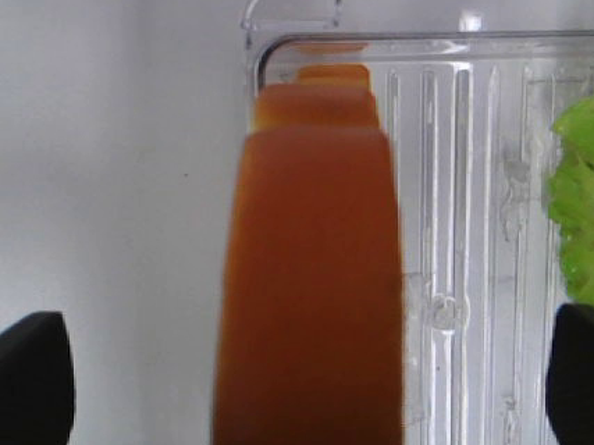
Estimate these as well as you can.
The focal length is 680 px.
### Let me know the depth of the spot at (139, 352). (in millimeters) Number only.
200

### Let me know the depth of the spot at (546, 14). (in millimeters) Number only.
207

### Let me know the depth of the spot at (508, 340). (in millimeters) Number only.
229

